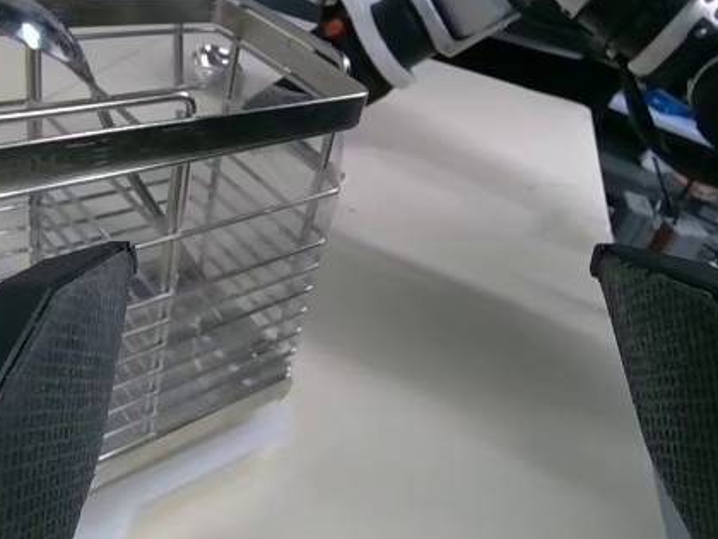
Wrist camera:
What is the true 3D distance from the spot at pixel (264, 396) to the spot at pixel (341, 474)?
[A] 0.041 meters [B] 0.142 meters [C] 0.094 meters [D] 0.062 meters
[A] 0.041 meters
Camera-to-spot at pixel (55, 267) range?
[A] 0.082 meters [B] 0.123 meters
[A] 0.082 meters
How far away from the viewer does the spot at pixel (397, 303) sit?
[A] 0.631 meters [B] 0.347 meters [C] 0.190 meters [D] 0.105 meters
[B] 0.347 meters
